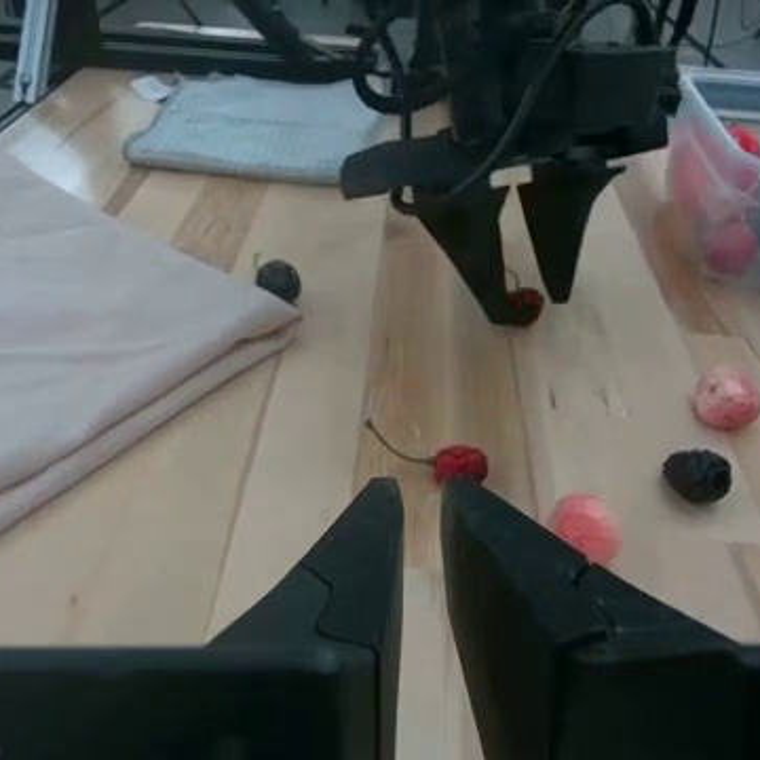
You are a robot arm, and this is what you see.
Q: Of two statements, 'the beige cloth at (22, 334) is left of the centre' and 'the beige cloth at (22, 334) is right of the centre', which is false, the second or the first?
1) the first 2) the second
A: 2) the second
Q: Once the photo is flipped top to bottom, which side of the frame holds the beige cloth at (22, 334), left or right?
1) right 2) left
A: 2) left
